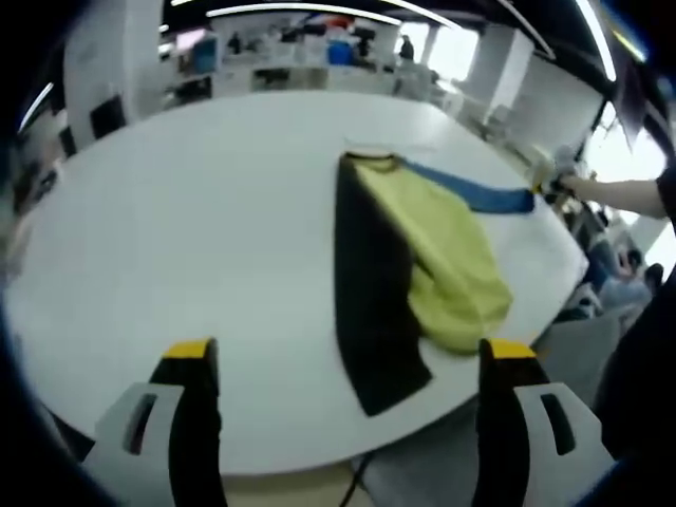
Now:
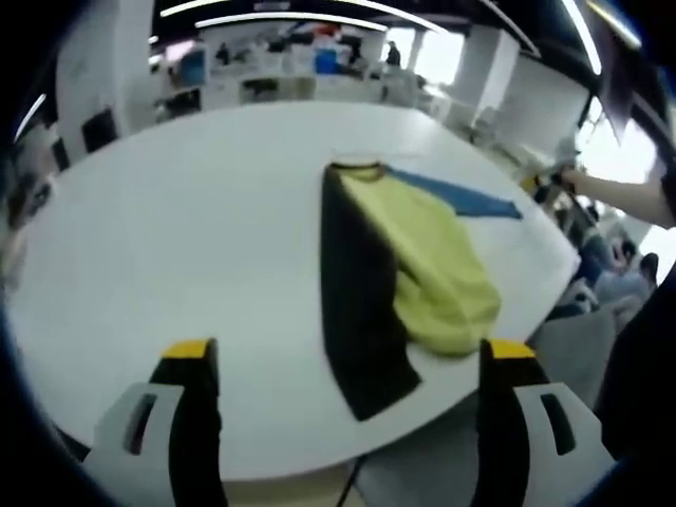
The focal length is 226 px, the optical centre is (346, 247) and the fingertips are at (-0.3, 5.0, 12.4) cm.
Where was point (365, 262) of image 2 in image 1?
[380, 254]
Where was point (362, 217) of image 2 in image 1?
[377, 207]
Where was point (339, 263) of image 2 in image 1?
[353, 254]
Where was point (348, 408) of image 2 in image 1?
[358, 404]
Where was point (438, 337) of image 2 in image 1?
[451, 333]
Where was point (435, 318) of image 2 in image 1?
[448, 314]
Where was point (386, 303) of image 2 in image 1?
[400, 297]
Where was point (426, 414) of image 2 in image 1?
[436, 410]
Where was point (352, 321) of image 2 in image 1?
[365, 314]
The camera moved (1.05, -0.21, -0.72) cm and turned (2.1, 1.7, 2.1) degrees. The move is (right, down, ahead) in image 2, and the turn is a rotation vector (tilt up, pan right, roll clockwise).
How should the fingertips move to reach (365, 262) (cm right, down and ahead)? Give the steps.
In image 1: (380, 254)
Lens distortion: small
With the camera's turn undone = (380, 254) rotated by (-2.1, -1.7, -2.1) degrees = (374, 261)
Shift in x = 374 - 365 = 9 px, too small to triangulate
Estimated depth ~ 30.6 cm
Right of the camera = (x - centre x) * depth / focal length = (365 - 346) * 30.6 / 226 = 2.6 cm
Down from the camera = (y - centre y) * depth / focal length = (262 - 247) * 30.6 / 226 = 2.0 cm
Offset = (right, down, depth) - fingertips = (2.6, 2.0, 30.6) - (-0.3, 5.0, 12.4) = (2.9, -3.0, 18.2) cm
Between the fingers? no
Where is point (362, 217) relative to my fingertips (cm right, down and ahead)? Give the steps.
In image 1: (377, 207)
Lens distortion: small
With the camera's turn undone = (377, 207) rotated by (-2.1, -1.7, -2.1) degrees = (369, 215)
Shift in x = 369 - 362 = 7 px, too small to triangulate
Estimated depth ~ 36.1 cm
Right of the camera = (x - centre x) * depth / focal length = (362 - 346) * 36.1 / 226 = 2.6 cm
Down from the camera = (y - centre y) * depth / focal length = (217 - 247) * 36.1 / 226 = -4.8 cm
Offset = (right, down, depth) - fingertips = (2.6, -4.8, 36.1) - (-0.3, 5.0, 12.4) = (2.9, -9.8, 23.7) cm
Between the fingers? no
